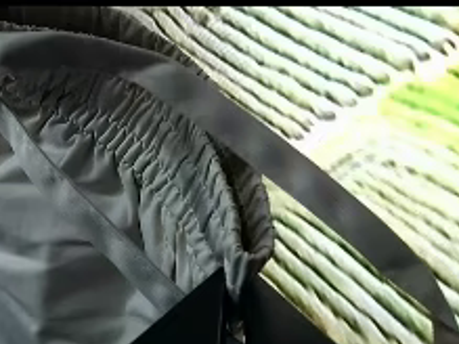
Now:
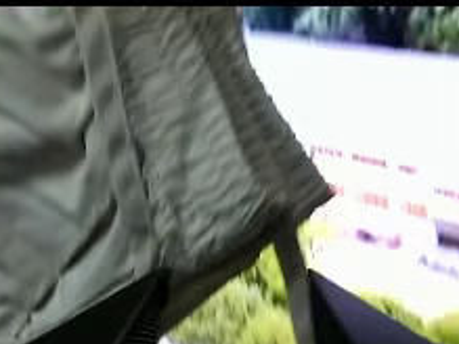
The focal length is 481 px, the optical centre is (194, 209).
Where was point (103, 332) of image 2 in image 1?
on the gripper
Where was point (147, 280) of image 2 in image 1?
on the gripper
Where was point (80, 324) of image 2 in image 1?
on the gripper
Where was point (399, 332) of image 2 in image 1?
on the gripper
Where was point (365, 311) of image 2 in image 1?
on the gripper
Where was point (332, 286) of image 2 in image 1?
on the gripper
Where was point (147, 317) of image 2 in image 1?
on the gripper
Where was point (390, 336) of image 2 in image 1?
on the gripper
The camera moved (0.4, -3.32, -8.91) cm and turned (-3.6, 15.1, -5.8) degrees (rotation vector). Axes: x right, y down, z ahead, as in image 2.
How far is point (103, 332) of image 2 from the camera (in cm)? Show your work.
In image 1: it moves with the camera, so can't triangulate
Estimated depth ≈ 11.4 cm
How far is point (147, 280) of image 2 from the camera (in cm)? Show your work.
In image 1: it moves with the camera, so can't triangulate
Estimated depth ≈ 15.2 cm
